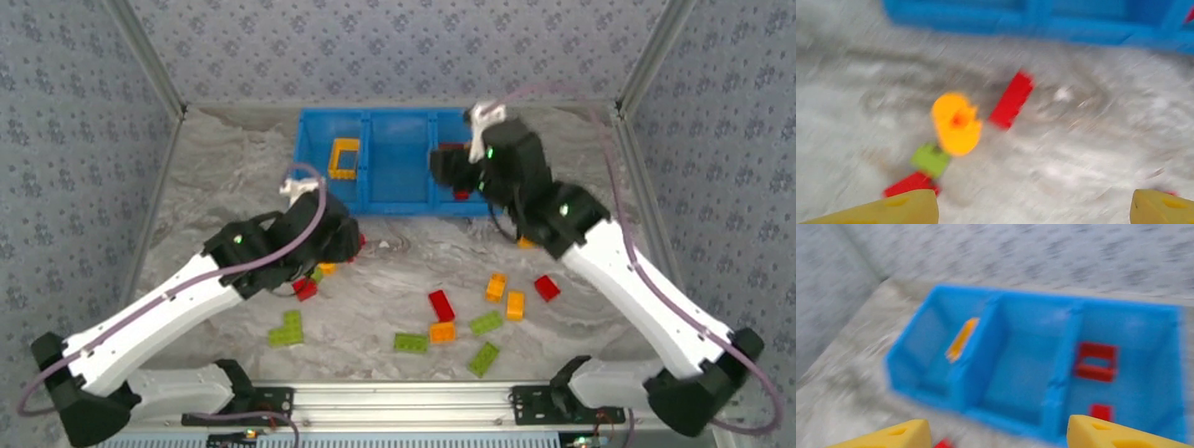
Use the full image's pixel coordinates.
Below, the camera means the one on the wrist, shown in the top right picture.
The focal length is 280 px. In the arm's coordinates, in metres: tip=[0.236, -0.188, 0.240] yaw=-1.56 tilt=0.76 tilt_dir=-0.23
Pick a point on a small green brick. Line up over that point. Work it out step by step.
Small green brick: at (930, 159)
Going straight down, the gripper lands at: (989, 189)
Error right in the picture ≈ -0.059 m
Error up in the picture ≈ 0.028 m
Picture right, in the arm's axes = (cos(yaw), sin(yaw)) = (cos(-1.56), sin(-1.56)) = (0.011, -1.000)
Picture up, in the arm's axes = (-sin(yaw), cos(yaw)) = (1.000, 0.011)
Move = error right × picture right + error up × picture up = -0.059 × (0.011, -1.000) + 0.028 × (1.000, 0.011) = (0.027, 0.059) m
New position = tip + move = (0.236, -0.188) + (0.027, 0.059) = (0.263, -0.129) m
Length of the move = √(0.027² + 0.059²) = 0.065 m
Already lined up (within 0.02 m)? 0.065 ≥ 0.02, so no
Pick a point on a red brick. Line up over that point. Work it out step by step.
Red brick: at (1010, 99)
Going straight down, the gripper lands at: (989, 189)
Error right in the picture ≈ 0.017 m
Error up in the picture ≈ 0.091 m
Picture right, in the arm's axes = (cos(yaw), sin(yaw)) = (cos(-1.56), sin(-1.56)) = (0.011, -1.000)
Picture up, in the arm's axes = (-sin(yaw), cos(yaw)) = (1.000, 0.011)
Move = error right × picture right + error up × picture up = 0.017 × (0.011, -1.000) + 0.091 × (1.000, 0.011) = (0.091, -0.016) m
New position = tip + move = (0.236, -0.188) + (0.091, -0.016) = (0.327, -0.204) m
Length of the move = √(0.091² + (-0.016)²) = 0.092 m
Already lined up (within 0.02 m)? 0.092 ≥ 0.02, so no
